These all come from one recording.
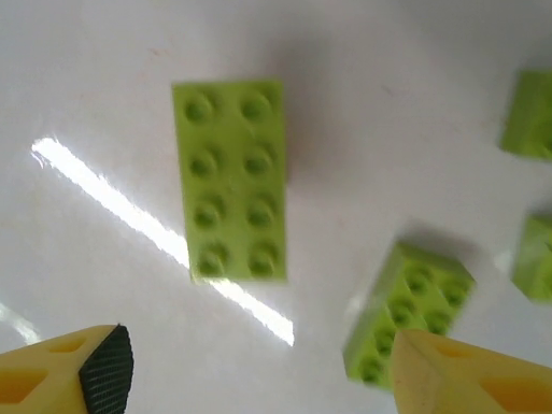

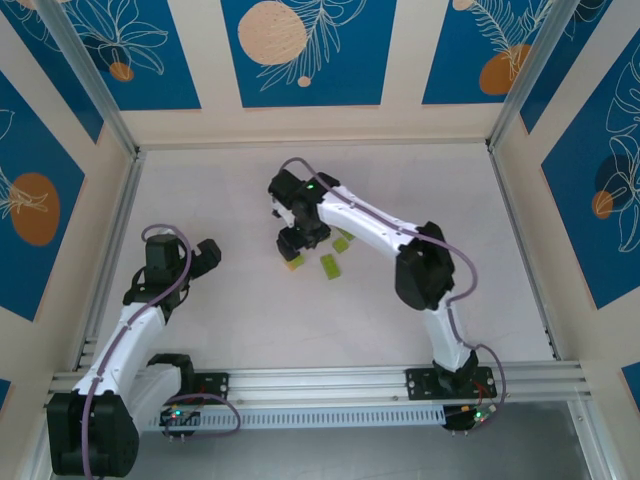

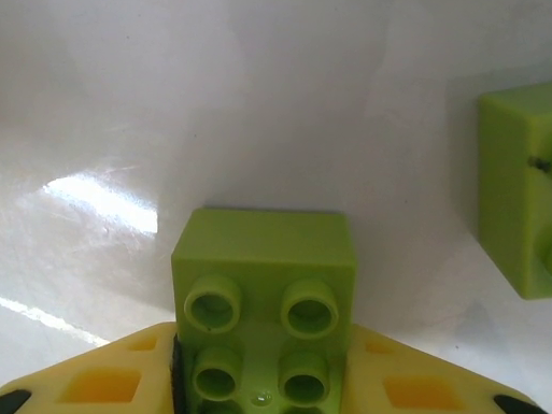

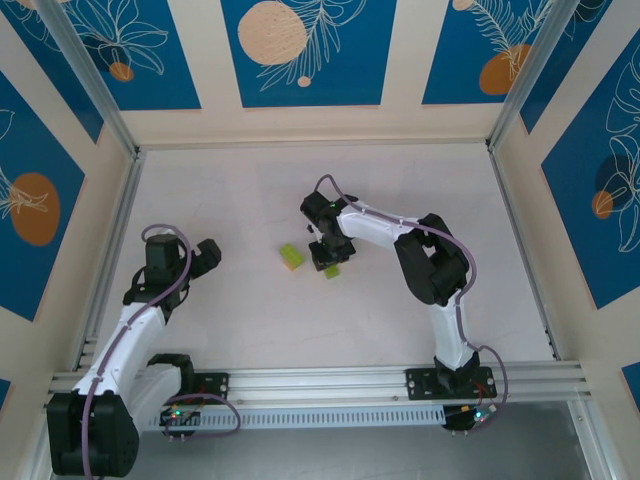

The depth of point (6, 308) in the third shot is 10.3 cm.
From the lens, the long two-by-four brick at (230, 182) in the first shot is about 12.4 cm away.
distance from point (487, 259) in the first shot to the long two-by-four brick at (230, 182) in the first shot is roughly 13.0 cm
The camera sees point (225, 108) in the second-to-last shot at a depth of 7.9 cm.
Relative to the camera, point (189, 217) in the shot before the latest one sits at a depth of 9.0 cm.
